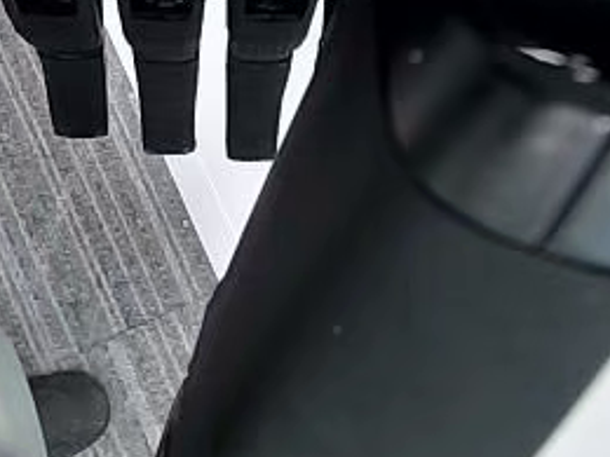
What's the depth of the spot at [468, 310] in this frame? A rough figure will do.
~2 inches.
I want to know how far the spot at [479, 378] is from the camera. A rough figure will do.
~2 inches.
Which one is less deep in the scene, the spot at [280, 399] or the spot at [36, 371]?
The spot at [280, 399].
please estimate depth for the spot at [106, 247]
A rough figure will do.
~23 inches.
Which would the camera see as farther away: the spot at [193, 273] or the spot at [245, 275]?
The spot at [193, 273].
